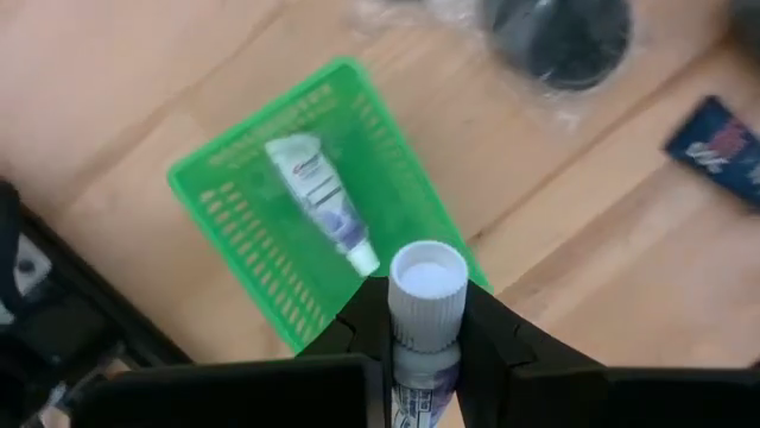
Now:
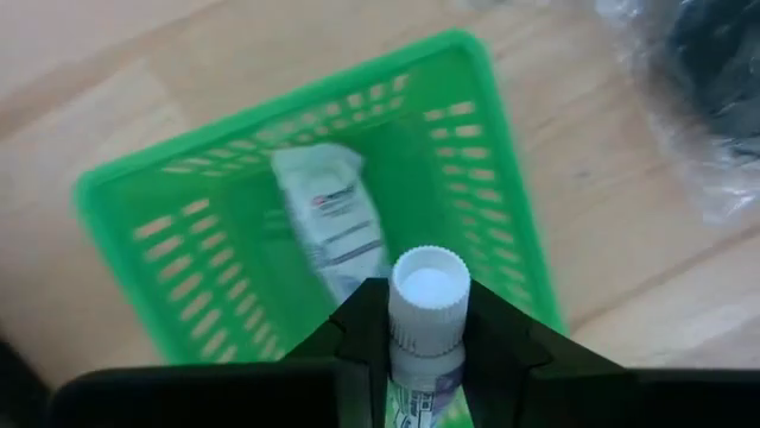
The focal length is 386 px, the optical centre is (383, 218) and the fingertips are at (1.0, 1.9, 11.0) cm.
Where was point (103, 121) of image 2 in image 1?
[163, 149]
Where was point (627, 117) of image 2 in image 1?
[485, 80]
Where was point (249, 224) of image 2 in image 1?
[260, 194]
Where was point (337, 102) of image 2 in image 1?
[294, 107]
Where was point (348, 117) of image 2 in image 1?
[304, 115]
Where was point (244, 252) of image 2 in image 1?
[259, 213]
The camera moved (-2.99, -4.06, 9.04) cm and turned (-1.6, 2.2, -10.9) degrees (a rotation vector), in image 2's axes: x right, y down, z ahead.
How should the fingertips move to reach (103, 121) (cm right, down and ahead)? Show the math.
Match in image 1: (163, 149)
Lens distortion: small
Without the rotation = (163, 149) rotated by (1.6, -2.2, 10.9) degrees = (160, 93)
Disparity in x = 160 − 103 = 57 px
Pixels from centre = 160 − 383 = -223 px
Depth = (focal length × move right − pixels from centre × move ahead) ÷ disparity = (386 × (-2.99) − (-223) × 9.04) ÷ 57 = (-1154.14 − (-2015.92)) ÷ 57 = 861.78 ÷ 57 = 15.1 cm
Right of the camera = (x − centre x) × depth ÷ focal length = (103 − 383) × 15.1 ÷ 386 = -11.0 cm
Down from the camera = (y − centre y) × depth ÷ focal length = (121 − 218) × 15.1 ÷ 386 = -3.8 cm
Offset = (right, down, depth) − fingertips = (-11.0, -3.8, 15.1) − (1.0, 1.9, 11.0) = (-12.0, -5.7, 4.1) cm
Between the fingers? no
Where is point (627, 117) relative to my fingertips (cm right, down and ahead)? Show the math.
Match in image 1: (485, 80)
Lens distortion: small
Without the rotation = (485, 80) rotated by (1.6, -2.2, 10.9) degrees = (495, 90)
Disparity in x = 495 − 627 = -132 px
Pixels from centre = 495 − 383 = 112 px
Depth = (focal length × move right − pixels from centre × move ahead) ÷ disparity = (386 × (-2.99) − 112 × 9.04) ÷ (-132) = (-1154.14 − 1012.48) ÷ (-132) = -2166.62 ÷ (-132) = 16.4 cm
Right of the camera = (x − centre x) × depth ÷ focal length = (627 − 383) × 16.4 ÷ 386 = 10.4 cm
Down from the camera = (y − centre y) × depth ÷ focal length = (117 − 218) × 16.4 ÷ 386 = -4.3 cm
Offset = (right, down, depth) − fingertips = (10.4, -4.3, 16.4) − (1.0, 1.9, 11.0) = (9.4, -6.2, 5.4) cm
Between the fingers? no
